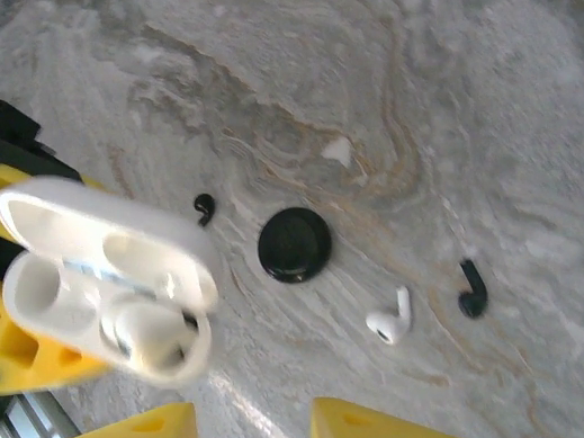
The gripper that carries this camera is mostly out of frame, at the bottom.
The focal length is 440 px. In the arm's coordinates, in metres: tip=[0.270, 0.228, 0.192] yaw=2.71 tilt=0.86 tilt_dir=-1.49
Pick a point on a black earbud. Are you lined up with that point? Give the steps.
Black earbud: pixel (470, 288)
Where the gripper would land if lowered straight down: (411, 390)
Error right in the picture ~ 0.037 m
Error up in the picture ~ 0.053 m
Picture right, in the arm's axes = (cos(yaw), sin(yaw)) = (cos(2.71), sin(2.71)) = (-0.908, 0.418)
Picture up, in the arm's axes = (-sin(yaw), cos(yaw)) = (-0.418, -0.908)
Move = error right * picture right + error up * picture up = 0.037 * (-0.908, 0.418) + 0.053 * (-0.418, -0.908) = (-0.056, -0.033) m
Target = tip + move = (0.270, 0.228) + (-0.056, -0.033) = (0.214, 0.195) m
Length of the move = sqrt((-0.056)**2 + (-0.033)**2) = 0.065 m
Lined up (within 0.02 m)? 0.065 >= 0.02, so no
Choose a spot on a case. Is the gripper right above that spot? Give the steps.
Case: pixel (100, 283)
Where the gripper would land if lowered straight down: (411, 390)
Error right in the picture ~ -0.038 m
Error up in the picture ~ 0.032 m
Picture right, in the arm's axes = (cos(yaw), sin(yaw)) = (cos(2.71), sin(2.71)) = (-0.908, 0.418)
Picture up, in the arm's axes = (-sin(yaw), cos(yaw)) = (-0.418, -0.908)
Move = error right * picture right + error up * picture up = -0.038 * (-0.908, 0.418) + 0.032 * (-0.418, -0.908) = (0.021, -0.045) m
Target = tip + move = (0.270, 0.228) + (0.021, -0.045) = (0.291, 0.183) m
Length of the move = sqrt(0.021**2 + (-0.045)**2) = 0.050 m
Lined up (within 0.02 m)? 0.050 >= 0.02, so no
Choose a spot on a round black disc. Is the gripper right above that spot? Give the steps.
Round black disc: pixel (294, 243)
Where the gripper would land if lowered straight down: (411, 390)
Error right in the picture ~ -0.058 m
Error up in the picture ~ 0.088 m
Picture right, in the arm's axes = (cos(yaw), sin(yaw)) = (cos(2.71), sin(2.71)) = (-0.908, 0.418)
Picture up, in the arm's axes = (-sin(yaw), cos(yaw)) = (-0.418, -0.908)
Move = error right * picture right + error up * picture up = -0.058 * (-0.908, 0.418) + 0.088 * (-0.418, -0.908) = (0.016, -0.104) m
Target = tip + move = (0.270, 0.228) + (0.016, -0.104) = (0.286, 0.124) m
Length of the move = sqrt(0.016**2 + (-0.104)**2) = 0.105 m
Lined up (within 0.02 m)? 0.105 >= 0.02, so no
